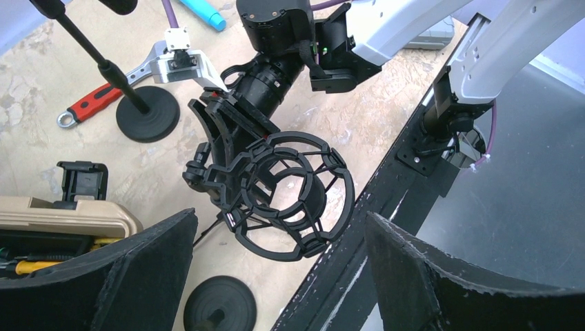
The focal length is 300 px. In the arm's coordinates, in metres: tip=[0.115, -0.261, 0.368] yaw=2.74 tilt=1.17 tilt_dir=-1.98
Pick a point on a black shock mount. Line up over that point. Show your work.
Black shock mount: at (283, 193)
Where the gripper would land: (282, 252)
Offset right in the image ≈ -0.002 m
Offset up in the image ≈ 0.098 m
Image right, in the arm's axes = (cos(yaw), sin(yaw)) = (cos(2.74), sin(2.74)) = (-0.920, 0.391)
Image up, in the arm's axes = (-sin(yaw), cos(yaw)) = (-0.391, -0.920)
Move = offset right * image right + offset up * image up = -0.002 * (-0.920, 0.391) + 0.098 * (-0.391, -0.920) = (-0.036, -0.091) m
Target = tip + move = (0.115, -0.261) + (-0.036, -0.091) = (0.079, -0.352) m
Length of the move = sqrt((-0.036)^2 + (-0.091)^2) = 0.098 m
Lined up before the move (within 0.02 m)? 0.098 >= 0.02, so no
